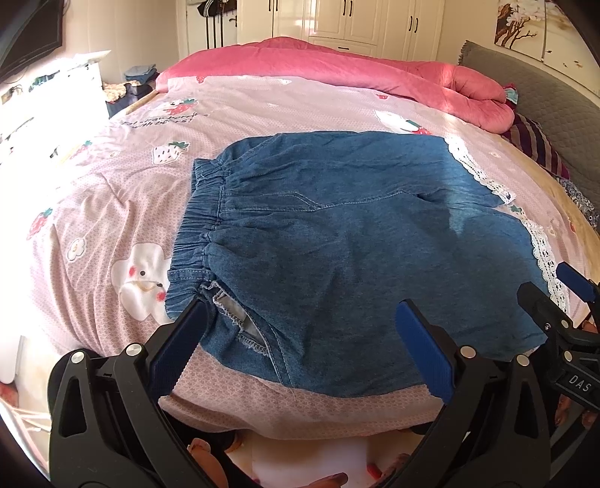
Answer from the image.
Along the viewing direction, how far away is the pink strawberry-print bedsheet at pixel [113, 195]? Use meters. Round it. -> Roughly 0.24 meters from the viewpoint.
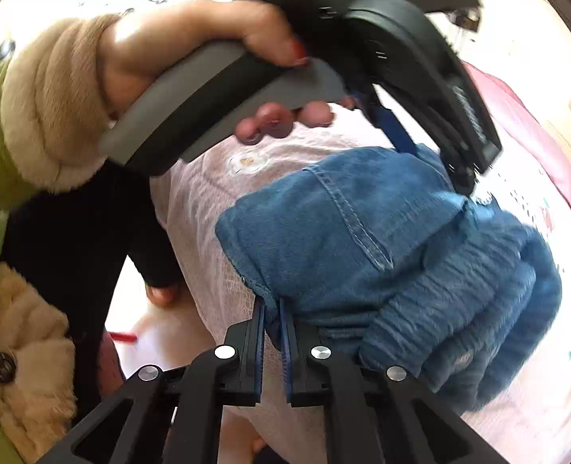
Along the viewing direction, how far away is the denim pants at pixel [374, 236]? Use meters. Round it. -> Roughly 0.11 meters from the viewpoint.
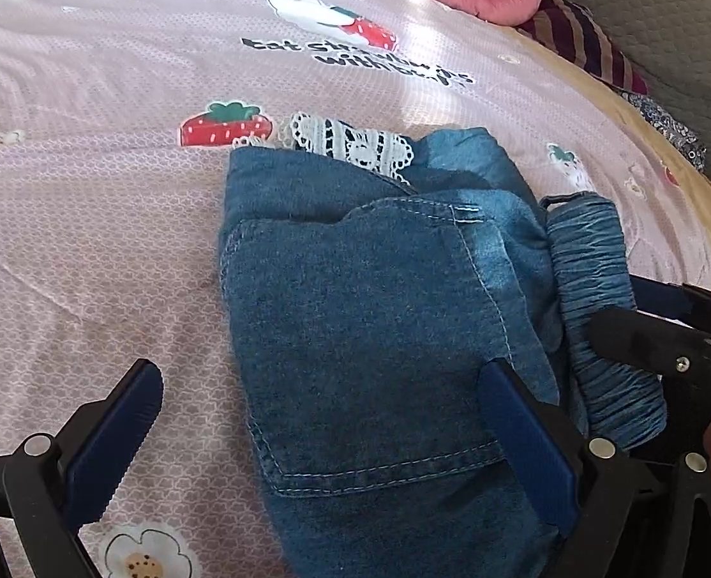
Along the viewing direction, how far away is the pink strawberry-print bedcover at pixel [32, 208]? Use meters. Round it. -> Roughly 0.14 meters from the viewpoint.
